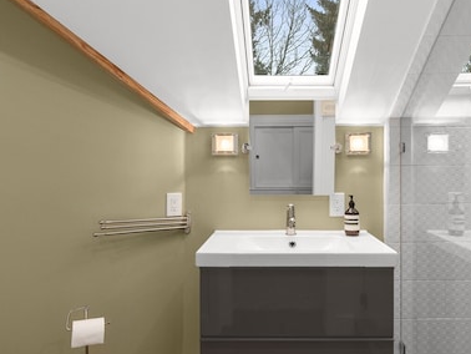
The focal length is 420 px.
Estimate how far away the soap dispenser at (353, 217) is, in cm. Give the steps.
Opposite edges: (352, 194), (351, 236)
True size ≈ 21.8 cm
Size in pixels = sqrt((352 - 351)^2 + (236 - 194)^2) = 42 px
Distance from the camera = focal length * true size / size in pixels = 420 * 21.8 / 42 = 218.0 cm
